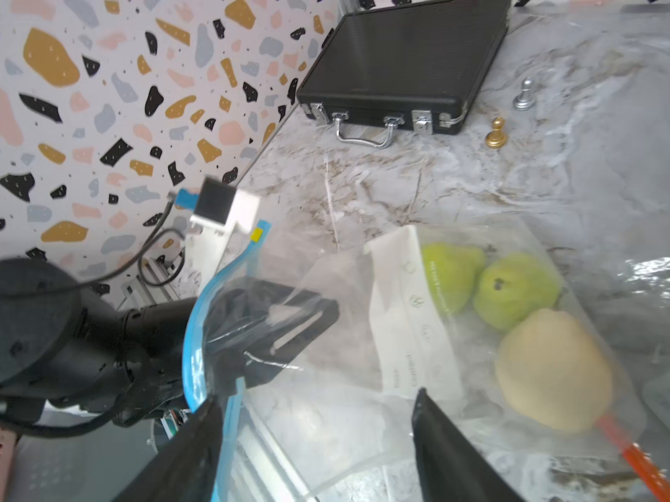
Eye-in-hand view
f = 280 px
the depth at the blue zip strip at <193, 343> (inches)? Answer: 6.7 in
Locate the silver pawn with one point. Answer: <524, 95>
Where in the image do you see a gold pawn, and how far from the camera (in inches)? Answer: <496, 134>, 15.3 in
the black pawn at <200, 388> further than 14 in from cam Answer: Black pawn not found
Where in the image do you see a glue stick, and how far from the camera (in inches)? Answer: No glue stick in this image
Where in the image can you see an orange stick? Answer: <635, 460>
